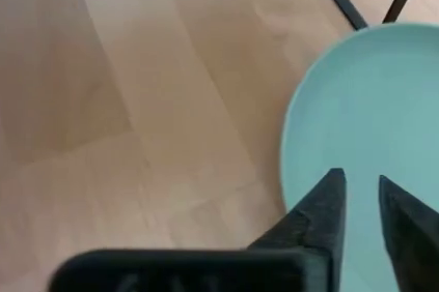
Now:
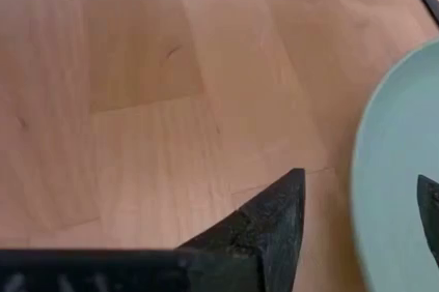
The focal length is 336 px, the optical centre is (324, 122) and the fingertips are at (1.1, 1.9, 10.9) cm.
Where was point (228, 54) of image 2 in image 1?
[150, 84]
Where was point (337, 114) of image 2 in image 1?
[261, 124]
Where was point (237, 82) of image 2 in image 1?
[162, 111]
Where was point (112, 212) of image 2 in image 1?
[50, 260]
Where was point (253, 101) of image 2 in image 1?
[180, 128]
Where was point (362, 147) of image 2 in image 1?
[288, 153]
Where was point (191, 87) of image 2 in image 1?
[117, 124]
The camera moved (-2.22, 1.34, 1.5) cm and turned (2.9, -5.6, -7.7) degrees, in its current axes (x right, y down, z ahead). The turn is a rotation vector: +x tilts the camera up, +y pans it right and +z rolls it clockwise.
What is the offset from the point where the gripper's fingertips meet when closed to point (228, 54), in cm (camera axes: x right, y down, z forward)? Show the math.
In image 1: (150, 84)
Lens distortion: small
With the camera's turn undone = (150, 84) rotated by (-2.9, 5.6, 7.7) degrees = (196, 83)
Disparity in x = 196 - 228 = -32 px
Pixels from centre = 196 - 324 = -128 px
Depth = (focal length * move right - pixels from centre * move ahead) / disparity = (336 * (-2.22) - (-128) * 1.5) / (-32) = (-745.92 - (-192)) / (-32) = -553.92 / (-32) = 17.3 cm
Right of the camera = (x - centre x) * depth / focal length = (228 - 324) * 17.3 / 336 = -4.9 cm
Down from the camera = (y - centre y) * depth / focal length = (54 - 122) * 17.3 / 336 = -3.5 cm
From the fingertips = (right, down, depth) - fingertips = (-4.9, -3.5, 17.3) - (1.1, 1.9, 10.9) = (-6.0, -5.4, 6.4) cm
If I closed now, would that point be between the fingertips? no
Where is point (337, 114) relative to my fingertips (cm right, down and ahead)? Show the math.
In image 1: (261, 124)
Lens distortion: small
With the camera's turn undone = (261, 124) rotated by (-2.9, 5.6, 7.7) degrees = (294, 135)
Disparity in x = 294 - 337 = -43 px
Pixels from centre = 294 - 324 = -30 px
Depth = (focal length * move right - pixels from centre * move ahead) / disparity = (336 * (-2.22) - (-30) * 1.5) / (-43) = (-745.92 - (-45)) / (-43) = -700.92 / (-43) = 16.3 cm
Right of the camera = (x - centre x) * depth / focal length = (337 - 324) * 16.3 / 336 = 0.6 cm
Down from the camera = (y - centre y) * depth / focal length = (114 - 122) * 16.3 / 336 = -0.4 cm
From the fingertips = (right, down, depth) - fingertips = (0.6, -0.4, 16.3) - (1.1, 1.9, 10.9) = (-0.5, -2.3, 5.4) cm
If I closed now, would that point be between the fingertips? no
